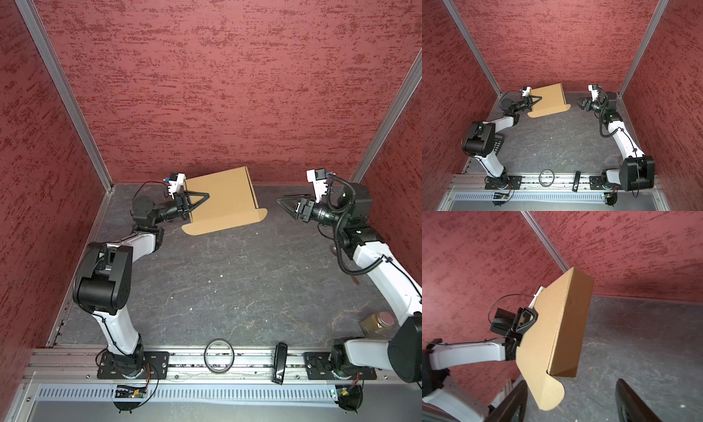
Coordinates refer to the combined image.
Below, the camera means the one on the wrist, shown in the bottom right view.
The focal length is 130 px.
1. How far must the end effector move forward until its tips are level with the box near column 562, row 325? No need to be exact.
About 3 in, forward only.
